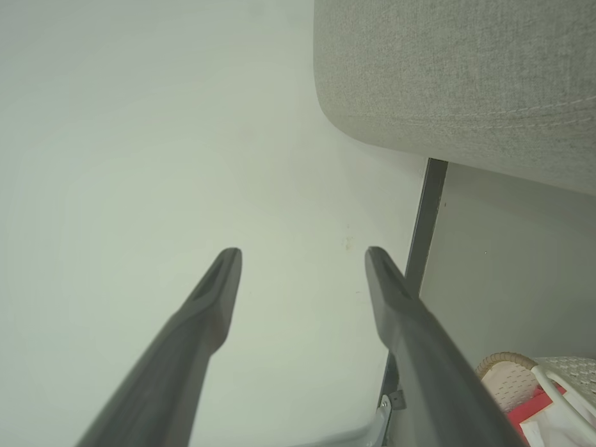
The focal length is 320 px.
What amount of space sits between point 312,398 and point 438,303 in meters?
0.419

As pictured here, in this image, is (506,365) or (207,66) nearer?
(506,365)

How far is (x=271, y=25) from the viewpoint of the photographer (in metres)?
0.512

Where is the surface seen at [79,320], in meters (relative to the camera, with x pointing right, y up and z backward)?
(-0.433, -0.193, -0.615)

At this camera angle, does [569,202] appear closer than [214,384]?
Yes

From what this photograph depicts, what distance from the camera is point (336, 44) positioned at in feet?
1.104

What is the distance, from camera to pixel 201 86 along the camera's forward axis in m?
0.524

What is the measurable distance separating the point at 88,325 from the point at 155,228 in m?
0.253

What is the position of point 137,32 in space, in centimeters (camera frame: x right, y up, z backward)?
(-23.8, 28.3, -48.5)

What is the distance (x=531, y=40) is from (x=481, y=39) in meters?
0.029

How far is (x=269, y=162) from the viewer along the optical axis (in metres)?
0.582

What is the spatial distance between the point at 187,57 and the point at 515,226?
59.0 centimetres

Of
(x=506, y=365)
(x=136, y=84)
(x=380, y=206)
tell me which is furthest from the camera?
(x=380, y=206)

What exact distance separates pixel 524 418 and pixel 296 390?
530mm

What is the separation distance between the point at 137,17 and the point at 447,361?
1.952 ft

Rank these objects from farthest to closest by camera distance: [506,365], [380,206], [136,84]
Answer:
[380,206] → [136,84] → [506,365]

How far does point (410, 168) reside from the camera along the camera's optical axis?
63.4cm

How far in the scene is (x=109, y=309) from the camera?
0.619 metres

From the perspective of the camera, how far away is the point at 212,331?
0.270ft

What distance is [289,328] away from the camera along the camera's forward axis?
0.708 metres

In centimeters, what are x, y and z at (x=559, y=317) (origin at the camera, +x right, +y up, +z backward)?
(37.8, -13.4, -40.6)

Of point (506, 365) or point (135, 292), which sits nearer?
point (506, 365)

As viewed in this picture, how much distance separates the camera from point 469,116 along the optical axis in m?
0.182
